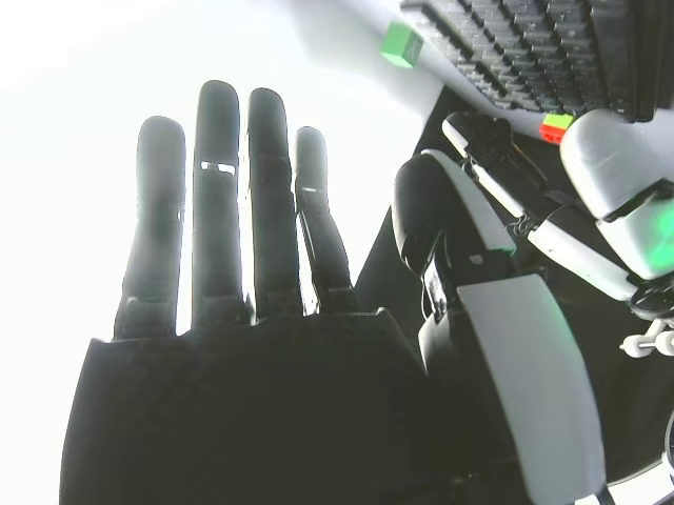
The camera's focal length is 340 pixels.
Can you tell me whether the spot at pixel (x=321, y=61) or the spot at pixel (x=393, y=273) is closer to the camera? the spot at pixel (x=321, y=61)
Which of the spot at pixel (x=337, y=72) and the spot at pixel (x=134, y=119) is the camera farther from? the spot at pixel (x=337, y=72)
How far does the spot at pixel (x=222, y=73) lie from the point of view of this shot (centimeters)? roughly 34.4 cm
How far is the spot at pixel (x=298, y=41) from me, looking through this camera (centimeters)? roughly 36.9 cm
